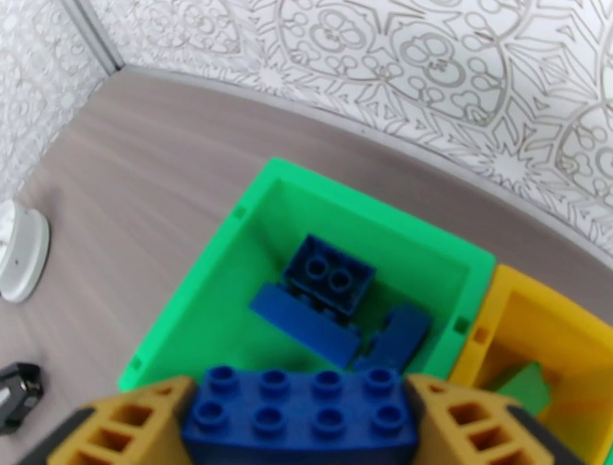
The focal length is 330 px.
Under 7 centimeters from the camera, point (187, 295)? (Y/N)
N
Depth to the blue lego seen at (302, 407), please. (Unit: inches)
about 2.9 inches
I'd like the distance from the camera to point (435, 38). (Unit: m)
about 0.172 meters
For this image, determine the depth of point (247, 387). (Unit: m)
about 0.078 meters
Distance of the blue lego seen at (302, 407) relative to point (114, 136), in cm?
about 37.5 centimeters
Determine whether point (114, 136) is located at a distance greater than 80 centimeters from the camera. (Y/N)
N
